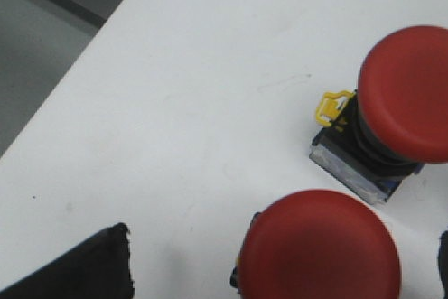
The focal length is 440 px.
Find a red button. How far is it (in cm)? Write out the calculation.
Location: (318, 271)
Edge pixels: (238, 274), (399, 274)
Apparent size = 399 − 238 = 161 px
Actual size ≈ 3.8 cm
Distance = focal length × actual size ÷ apparent size = 440 × 3.8 ÷ 161 = 10.4 cm
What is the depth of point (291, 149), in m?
0.187
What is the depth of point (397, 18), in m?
0.207
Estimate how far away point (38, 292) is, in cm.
7.2
